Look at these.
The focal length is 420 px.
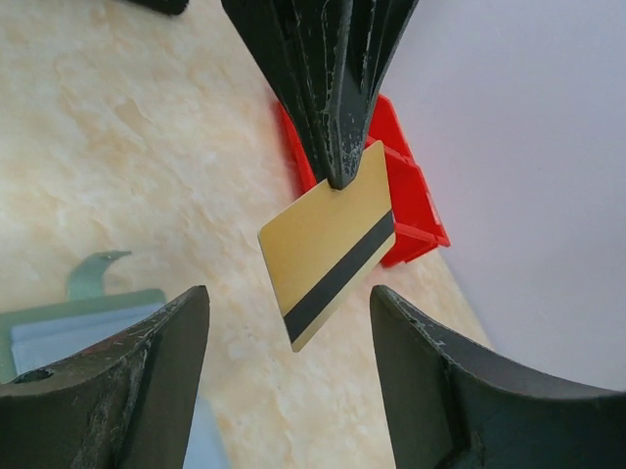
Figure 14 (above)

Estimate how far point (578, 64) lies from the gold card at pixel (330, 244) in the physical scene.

Estimated: 57 centimetres.

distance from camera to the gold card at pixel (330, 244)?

The depth is 16 centimetres.

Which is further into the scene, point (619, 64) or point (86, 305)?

I think point (619, 64).

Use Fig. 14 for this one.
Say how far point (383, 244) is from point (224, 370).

My estimate is 17 centimetres.

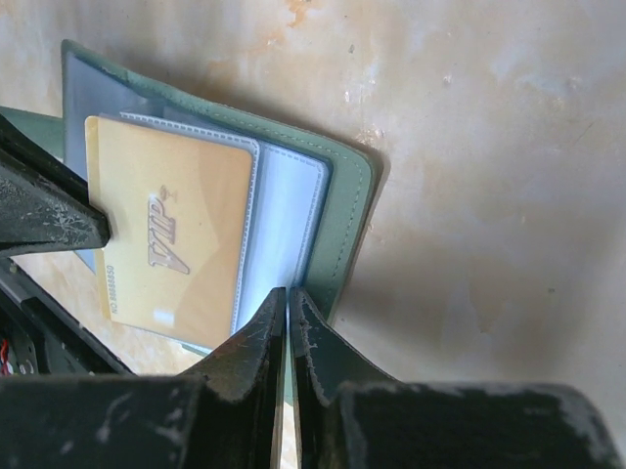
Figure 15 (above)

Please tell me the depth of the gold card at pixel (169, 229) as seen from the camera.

That's 15 centimetres.

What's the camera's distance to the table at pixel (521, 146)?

It's roughly 10 centimetres from the lens.

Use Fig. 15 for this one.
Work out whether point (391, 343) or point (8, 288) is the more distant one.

It's point (8, 288).

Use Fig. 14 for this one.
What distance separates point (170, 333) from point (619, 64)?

About 65 centimetres, straight-line.

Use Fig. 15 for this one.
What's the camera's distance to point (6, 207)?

The depth is 14 centimetres.

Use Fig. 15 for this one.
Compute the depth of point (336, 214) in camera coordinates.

I'd estimate 13 centimetres.

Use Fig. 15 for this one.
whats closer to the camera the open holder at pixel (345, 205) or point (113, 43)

The open holder at pixel (345, 205), I think.

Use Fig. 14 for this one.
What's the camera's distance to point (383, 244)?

20 centimetres from the camera.

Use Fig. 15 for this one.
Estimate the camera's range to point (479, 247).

I'd estimate 11 centimetres.

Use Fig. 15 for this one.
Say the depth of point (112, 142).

It's roughly 13 centimetres from the lens.

